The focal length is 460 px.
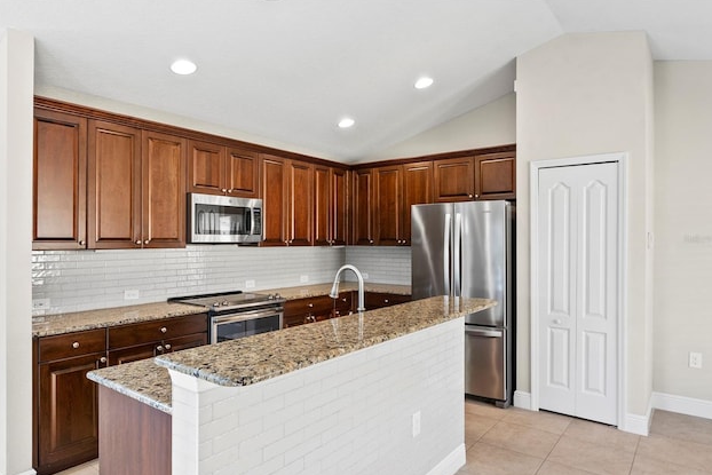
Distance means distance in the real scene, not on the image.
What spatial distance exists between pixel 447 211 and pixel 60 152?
3.16m

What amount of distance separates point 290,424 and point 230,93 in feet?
9.47

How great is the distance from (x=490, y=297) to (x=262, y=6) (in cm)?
296

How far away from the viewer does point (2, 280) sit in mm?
2648

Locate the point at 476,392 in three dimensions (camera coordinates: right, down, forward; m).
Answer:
(1.11, 1.42, 4.25)

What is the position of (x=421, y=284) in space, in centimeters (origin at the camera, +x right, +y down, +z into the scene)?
(65, 47, 461)

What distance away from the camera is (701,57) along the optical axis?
3944 mm

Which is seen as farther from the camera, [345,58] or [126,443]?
[345,58]

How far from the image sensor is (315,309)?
4825mm

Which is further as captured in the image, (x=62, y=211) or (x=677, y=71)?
(x=677, y=71)

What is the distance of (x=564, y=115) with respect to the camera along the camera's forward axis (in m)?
3.90

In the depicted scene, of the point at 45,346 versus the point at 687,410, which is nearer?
the point at 45,346

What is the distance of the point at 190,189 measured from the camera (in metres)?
3.97

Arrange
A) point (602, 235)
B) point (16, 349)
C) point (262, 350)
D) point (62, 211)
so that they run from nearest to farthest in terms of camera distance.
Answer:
point (262, 350)
point (16, 349)
point (62, 211)
point (602, 235)

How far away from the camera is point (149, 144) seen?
3.71m

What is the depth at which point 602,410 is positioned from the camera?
12.2 feet

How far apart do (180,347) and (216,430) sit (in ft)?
7.39

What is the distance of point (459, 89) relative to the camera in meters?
4.54

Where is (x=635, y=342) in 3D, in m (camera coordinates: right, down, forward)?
(2.18, 0.82, 3.60)

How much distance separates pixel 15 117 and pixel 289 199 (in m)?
2.60

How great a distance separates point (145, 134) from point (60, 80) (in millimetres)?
668

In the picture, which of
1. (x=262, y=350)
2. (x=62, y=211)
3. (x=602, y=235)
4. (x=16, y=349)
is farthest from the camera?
(x=602, y=235)

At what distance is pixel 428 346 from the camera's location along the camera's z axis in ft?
8.70
